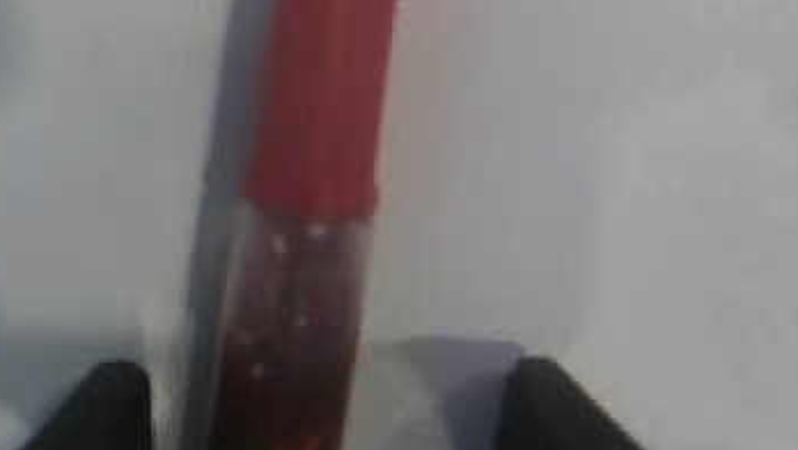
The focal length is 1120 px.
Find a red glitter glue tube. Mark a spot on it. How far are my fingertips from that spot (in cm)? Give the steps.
Where the fingertips would meet: pixel (322, 439), depth ≈ 12.0 cm
Red glitter glue tube: pixel (292, 306), depth ≈ 11.4 cm
Ahead = object depth − fingertip depth = 11.4 − 12.0 = -0.6 cm
Right of the fingertips ≈ -0.3 cm
Down from the fingertips ≈ -1.5 cm
Straight-line distance = √(ahead² + right² + down²) = √((-0.6)² + (-0.3)² + (-1.5)²) = 1.6 cm
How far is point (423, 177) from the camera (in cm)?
12.1
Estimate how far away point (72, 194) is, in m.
0.123
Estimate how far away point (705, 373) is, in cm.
12.3
